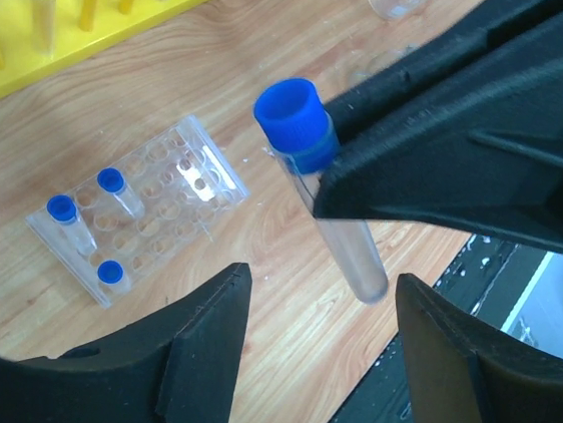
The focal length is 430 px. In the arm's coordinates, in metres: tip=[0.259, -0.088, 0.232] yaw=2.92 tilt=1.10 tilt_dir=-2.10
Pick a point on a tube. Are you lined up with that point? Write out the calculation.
Tube: at (290, 113)
Where the gripper would land, going straight down: (321, 277)
Offset right in the image ≈ -0.043 m
Offset up in the image ≈ 0.028 m
Image right, in the arm's axes = (cos(yaw), sin(yaw)) = (cos(2.92), sin(2.92)) = (-0.976, 0.220)
Image up, in the arm's axes = (-sin(yaw), cos(yaw)) = (-0.220, -0.976)
Move = offset right * image right + offset up * image up = -0.043 * (-0.976, 0.220) + 0.028 * (-0.220, -0.976) = (0.036, -0.037) m
New position = tip + move = (0.259, -0.088) + (0.036, -0.037) = (0.295, -0.125) m
Distance to move = sqrt(0.036^2 + (-0.037)^2) = 0.052 m
Lined up (within 0.02 m)? 0.052 >= 0.02, so no
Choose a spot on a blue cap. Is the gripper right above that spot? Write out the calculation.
Blue cap: at (110, 178)
Where the gripper would land, going straight down: (321, 277)
Offset right in the image ≈ -0.060 m
Offset up in the image ≈ 0.055 m
Image right, in the arm's axes = (cos(yaw), sin(yaw)) = (cos(2.92), sin(2.92)) = (-0.976, 0.220)
Image up, in the arm's axes = (-sin(yaw), cos(yaw)) = (-0.220, -0.976)
Move = offset right * image right + offset up * image up = -0.060 * (-0.976, 0.220) + 0.055 * (-0.220, -0.976) = (0.046, -0.067) m
New position = tip + move = (0.259, -0.088) + (0.046, -0.067) = (0.305, -0.155) m
Distance to move = sqrt(0.046^2 + (-0.067)^2) = 0.081 m
Lined up (within 0.02 m)? 0.081 >= 0.02, so no
